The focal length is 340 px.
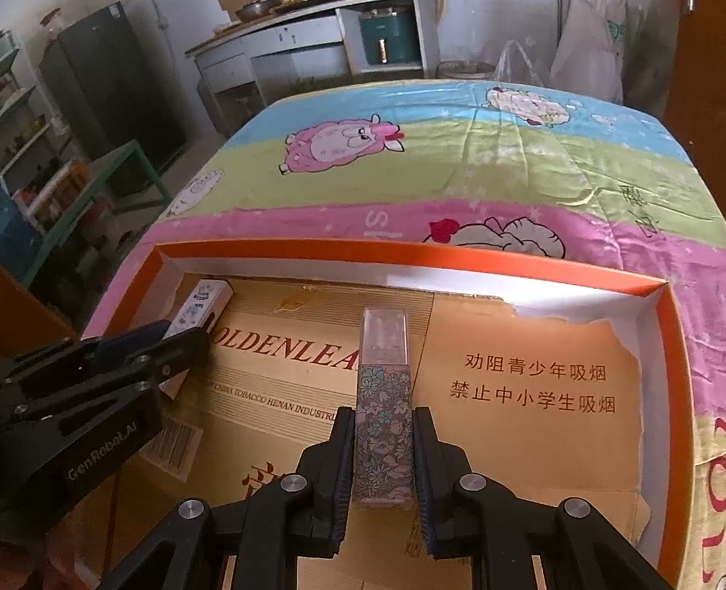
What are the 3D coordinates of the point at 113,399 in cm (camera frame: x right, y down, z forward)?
(-8.8, 3.3, 9.1)

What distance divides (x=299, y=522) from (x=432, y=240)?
16.1 cm

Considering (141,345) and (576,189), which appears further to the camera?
(576,189)

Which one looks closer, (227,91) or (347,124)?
(347,124)

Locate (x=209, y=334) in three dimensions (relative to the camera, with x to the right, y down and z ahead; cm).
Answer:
(-9.0, 2.1, 18.3)

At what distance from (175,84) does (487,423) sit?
2905 millimetres

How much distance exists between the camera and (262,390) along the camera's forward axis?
0.15 meters

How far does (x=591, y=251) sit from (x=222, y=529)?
0.21m

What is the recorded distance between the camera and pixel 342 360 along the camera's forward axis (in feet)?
0.51

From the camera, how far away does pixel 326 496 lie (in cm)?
6.9

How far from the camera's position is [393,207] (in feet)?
0.71

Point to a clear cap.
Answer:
[385, 337]

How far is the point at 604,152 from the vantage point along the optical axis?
0.734 ft

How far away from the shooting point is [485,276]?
0.475ft

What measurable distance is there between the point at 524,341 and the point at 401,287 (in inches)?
2.56

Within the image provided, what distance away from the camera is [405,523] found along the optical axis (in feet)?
0.34

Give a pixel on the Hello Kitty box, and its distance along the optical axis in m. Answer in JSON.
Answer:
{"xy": [202, 304], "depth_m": 0.184}

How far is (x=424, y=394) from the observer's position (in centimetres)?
13.5

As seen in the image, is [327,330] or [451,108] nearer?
[327,330]
